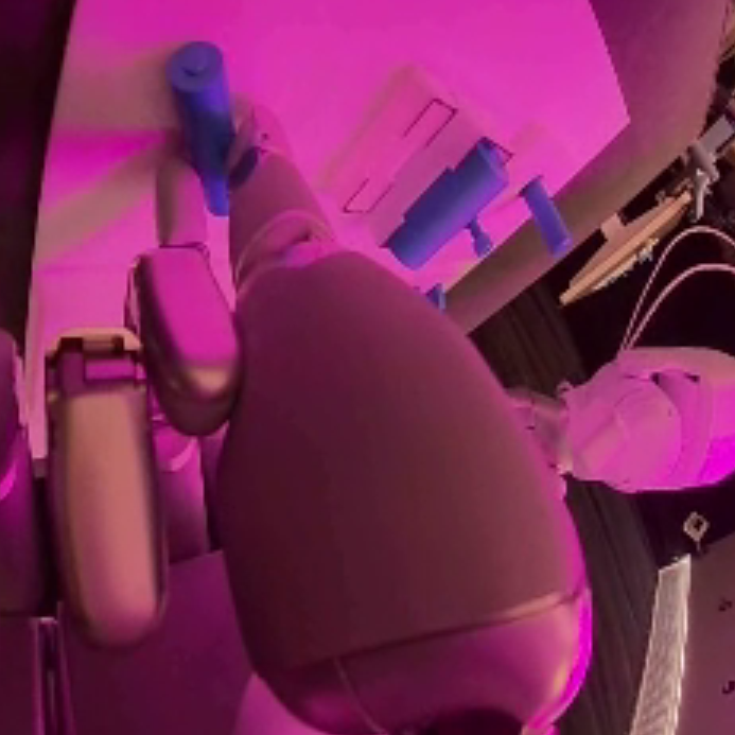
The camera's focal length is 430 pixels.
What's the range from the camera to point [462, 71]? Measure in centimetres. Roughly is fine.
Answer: 15 cm
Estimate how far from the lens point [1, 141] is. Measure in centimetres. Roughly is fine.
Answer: 8 cm
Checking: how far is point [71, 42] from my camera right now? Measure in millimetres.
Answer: 69 mm
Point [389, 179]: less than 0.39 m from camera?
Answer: yes
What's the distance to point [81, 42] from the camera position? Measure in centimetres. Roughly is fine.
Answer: 7 cm
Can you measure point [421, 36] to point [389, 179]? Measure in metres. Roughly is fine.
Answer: 0.05 m
